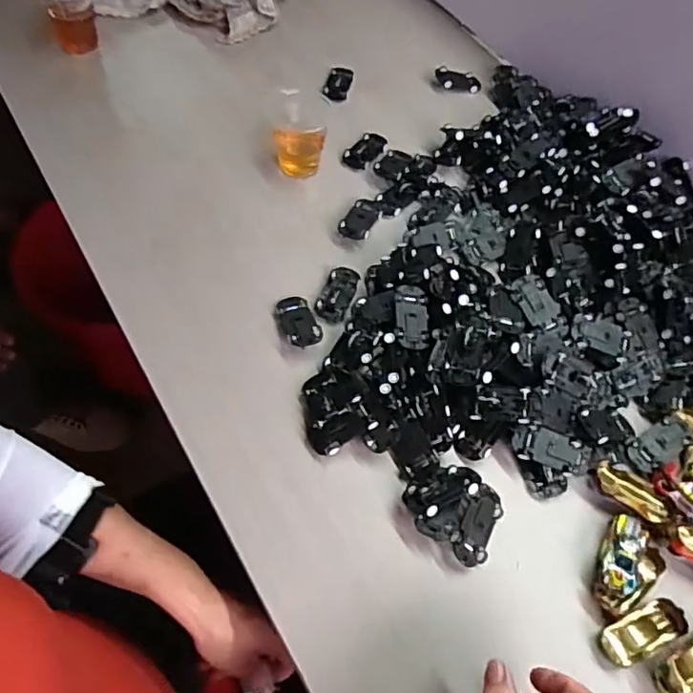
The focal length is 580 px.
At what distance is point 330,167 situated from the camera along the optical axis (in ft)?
2.171

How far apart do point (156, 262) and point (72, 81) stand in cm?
31.7

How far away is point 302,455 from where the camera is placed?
48.5 cm

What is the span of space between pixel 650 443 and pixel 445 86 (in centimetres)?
49.9

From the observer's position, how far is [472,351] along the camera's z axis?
1.623 ft

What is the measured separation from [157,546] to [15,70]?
0.611 metres

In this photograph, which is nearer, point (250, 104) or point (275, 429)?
point (275, 429)

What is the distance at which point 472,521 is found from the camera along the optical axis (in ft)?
1.497

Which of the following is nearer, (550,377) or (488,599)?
(488,599)

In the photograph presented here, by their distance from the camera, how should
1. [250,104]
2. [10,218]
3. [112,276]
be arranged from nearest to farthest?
1. [112,276]
2. [250,104]
3. [10,218]

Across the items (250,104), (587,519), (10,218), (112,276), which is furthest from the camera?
(10,218)

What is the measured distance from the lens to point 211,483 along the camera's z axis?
0.472 metres

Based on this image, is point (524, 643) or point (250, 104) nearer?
point (524, 643)

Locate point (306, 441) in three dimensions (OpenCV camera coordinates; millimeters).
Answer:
(-34, 81, 493)

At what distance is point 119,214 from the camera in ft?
1.969

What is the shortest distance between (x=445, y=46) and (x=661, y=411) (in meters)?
0.536

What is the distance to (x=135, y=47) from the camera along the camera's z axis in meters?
0.748

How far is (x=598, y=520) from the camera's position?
0.480 meters

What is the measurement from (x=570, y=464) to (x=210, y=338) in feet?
1.087

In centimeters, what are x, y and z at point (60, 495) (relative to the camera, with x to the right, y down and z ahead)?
(-21.0, 11.0, 42.5)

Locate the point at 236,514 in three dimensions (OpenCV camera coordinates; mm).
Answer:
(-88, 133, 462)

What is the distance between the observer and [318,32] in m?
0.786

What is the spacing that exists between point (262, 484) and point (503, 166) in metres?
0.425
